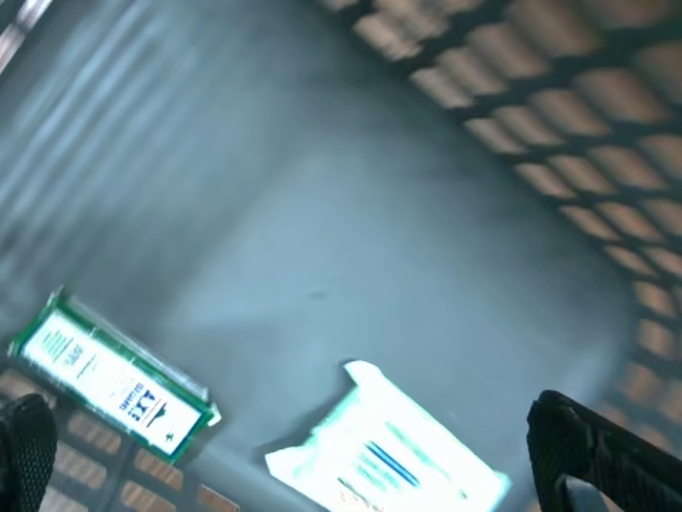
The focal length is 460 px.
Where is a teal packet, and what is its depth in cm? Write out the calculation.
Position in the image: (95, 363)
Edge pixels: (34, 320), (198, 433)
Size in pixels = √((198 - 34)² + (433 - 320)²) = 199 px
Actual size ≈ 9.1 cm
Depth = focal length × actual size / size in pixels = 460 × 9.1 / 199 = 21.0 cm
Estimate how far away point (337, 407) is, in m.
0.26
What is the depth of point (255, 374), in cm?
24.7
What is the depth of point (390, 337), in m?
0.26
